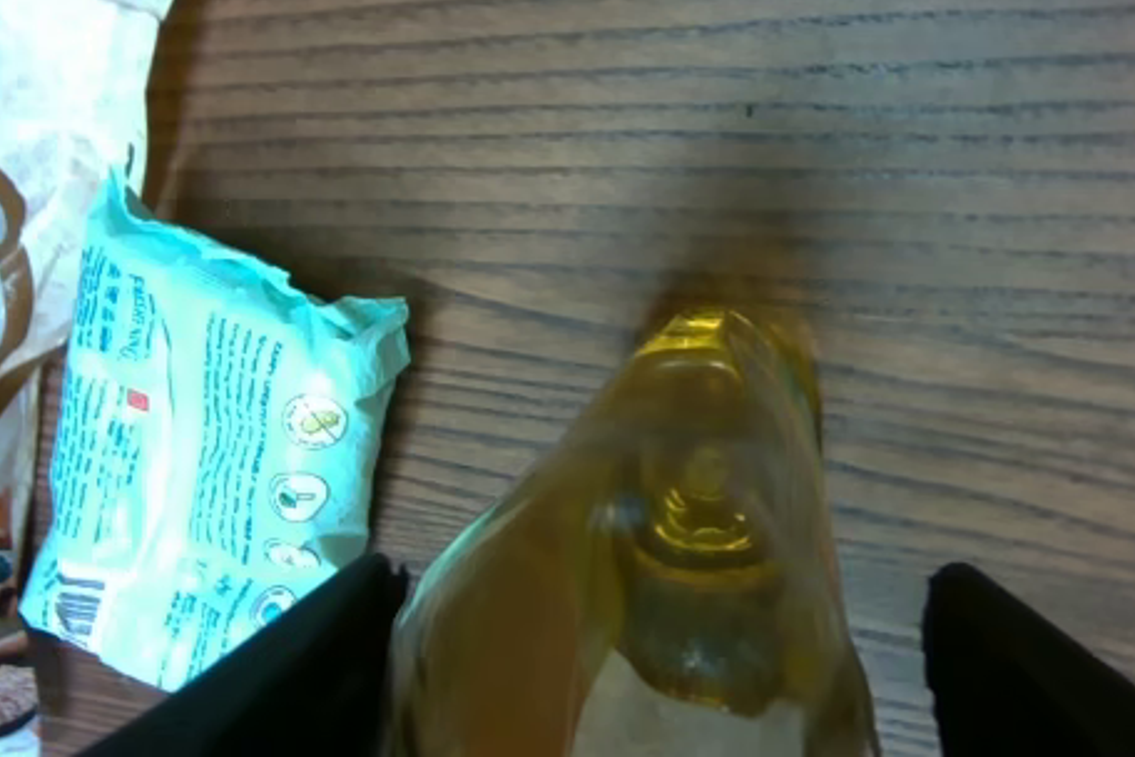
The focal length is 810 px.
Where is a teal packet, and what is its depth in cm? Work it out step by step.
Pixel: (227, 374)
Endpoints: (61, 416), (370, 487)
Apparent span = √((370 − 61)² + (487 − 416)²) = 317 px
True span ≈ 7.0 cm
Depth = focal length × true span ÷ apparent span = 810 × 7.0 ÷ 317 = 17.9 cm
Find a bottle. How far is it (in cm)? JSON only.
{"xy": [621, 628], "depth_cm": 7.0}
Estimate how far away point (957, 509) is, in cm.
18.3
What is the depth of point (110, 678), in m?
0.213
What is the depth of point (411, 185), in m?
0.189
